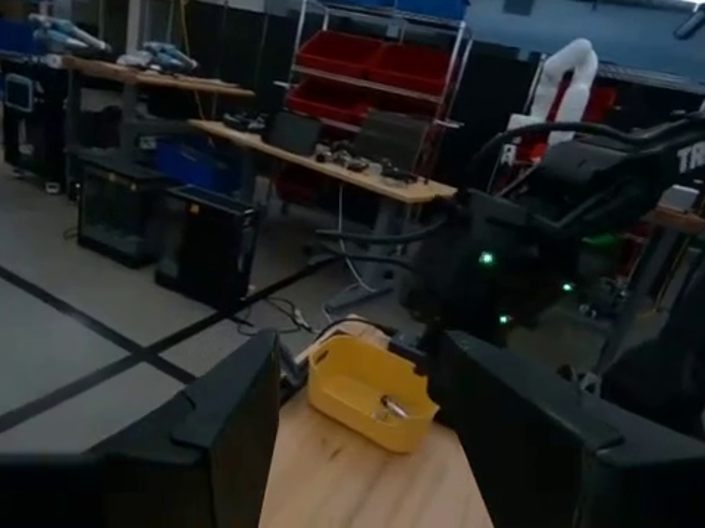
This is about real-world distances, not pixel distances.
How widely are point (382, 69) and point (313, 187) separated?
3.046 feet

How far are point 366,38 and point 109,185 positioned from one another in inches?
79.08

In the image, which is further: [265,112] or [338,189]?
[265,112]

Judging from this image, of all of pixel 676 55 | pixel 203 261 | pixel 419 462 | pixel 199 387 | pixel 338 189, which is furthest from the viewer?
pixel 676 55

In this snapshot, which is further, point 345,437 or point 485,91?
point 485,91

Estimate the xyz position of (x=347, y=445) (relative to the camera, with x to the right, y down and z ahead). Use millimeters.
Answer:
(-6, 196, 513)

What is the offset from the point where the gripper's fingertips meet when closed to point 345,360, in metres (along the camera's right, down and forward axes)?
(-0.011, 0.104, 0.504)

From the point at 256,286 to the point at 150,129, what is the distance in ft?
4.452

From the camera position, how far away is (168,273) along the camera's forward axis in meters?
2.476

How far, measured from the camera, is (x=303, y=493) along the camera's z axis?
43.6 cm

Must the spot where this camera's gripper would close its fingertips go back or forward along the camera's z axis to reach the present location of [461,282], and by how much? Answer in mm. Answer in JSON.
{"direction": "forward", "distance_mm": 235}

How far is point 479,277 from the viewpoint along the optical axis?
0.342 meters

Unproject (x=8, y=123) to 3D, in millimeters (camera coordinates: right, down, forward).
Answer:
(-2540, -1037, 3306)

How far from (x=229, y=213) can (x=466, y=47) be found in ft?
6.882

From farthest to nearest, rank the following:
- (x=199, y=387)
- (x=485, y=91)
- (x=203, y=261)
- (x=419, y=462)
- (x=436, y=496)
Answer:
(x=485, y=91) > (x=203, y=261) > (x=419, y=462) > (x=436, y=496) > (x=199, y=387)

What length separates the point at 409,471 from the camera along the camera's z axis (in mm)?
499

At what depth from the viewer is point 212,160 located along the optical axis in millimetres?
3108

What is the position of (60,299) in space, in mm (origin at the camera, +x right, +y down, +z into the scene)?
(-1373, 169, 2130)

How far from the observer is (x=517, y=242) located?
0.346 meters

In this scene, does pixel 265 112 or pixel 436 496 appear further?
pixel 265 112

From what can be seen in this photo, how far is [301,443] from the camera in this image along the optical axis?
0.495m

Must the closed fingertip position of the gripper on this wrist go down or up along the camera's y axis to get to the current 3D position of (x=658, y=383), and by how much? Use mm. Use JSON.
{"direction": "down", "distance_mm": 98}

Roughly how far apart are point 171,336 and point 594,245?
6.585 ft

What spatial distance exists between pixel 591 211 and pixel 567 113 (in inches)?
80.35

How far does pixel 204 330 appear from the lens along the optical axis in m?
2.197

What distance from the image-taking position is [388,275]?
131.67 inches

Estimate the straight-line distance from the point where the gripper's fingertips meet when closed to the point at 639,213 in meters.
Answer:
0.317
